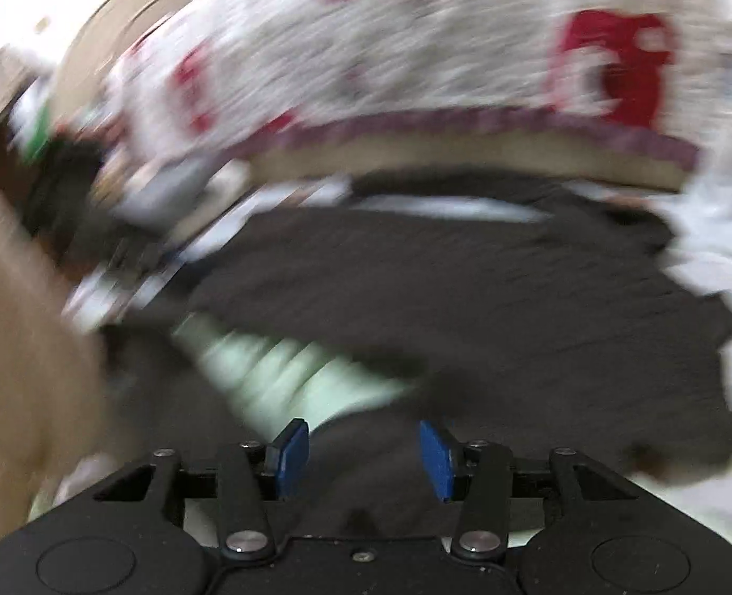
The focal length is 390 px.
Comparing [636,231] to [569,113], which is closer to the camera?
[636,231]

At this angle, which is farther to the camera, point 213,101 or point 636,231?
point 213,101

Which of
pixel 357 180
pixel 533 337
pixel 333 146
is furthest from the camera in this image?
pixel 333 146

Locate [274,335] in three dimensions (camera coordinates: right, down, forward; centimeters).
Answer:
(-8.6, 3.5, 36.2)

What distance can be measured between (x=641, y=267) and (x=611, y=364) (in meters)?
0.14

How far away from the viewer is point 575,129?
0.46 metres

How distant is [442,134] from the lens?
63.4cm

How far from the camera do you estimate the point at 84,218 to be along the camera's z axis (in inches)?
10.53

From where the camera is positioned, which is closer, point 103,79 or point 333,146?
point 333,146

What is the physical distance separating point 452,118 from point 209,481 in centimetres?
64.7

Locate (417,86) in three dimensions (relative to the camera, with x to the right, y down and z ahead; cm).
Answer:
(8.7, -35.8, 59.2)

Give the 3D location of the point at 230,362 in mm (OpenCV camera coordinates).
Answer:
(-126, 58, 347)

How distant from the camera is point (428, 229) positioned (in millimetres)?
500

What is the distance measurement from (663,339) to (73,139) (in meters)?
0.53

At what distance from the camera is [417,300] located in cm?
39.2

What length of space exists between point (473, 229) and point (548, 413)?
10.92 inches

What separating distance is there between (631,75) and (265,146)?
0.75m

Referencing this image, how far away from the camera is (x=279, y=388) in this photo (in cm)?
30.6

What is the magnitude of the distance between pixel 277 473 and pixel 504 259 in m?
0.38

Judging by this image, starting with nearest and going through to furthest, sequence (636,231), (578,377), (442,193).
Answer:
(578,377)
(636,231)
(442,193)

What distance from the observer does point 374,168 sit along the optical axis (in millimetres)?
756

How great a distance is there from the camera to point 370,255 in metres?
0.49

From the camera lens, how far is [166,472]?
0.246 feet
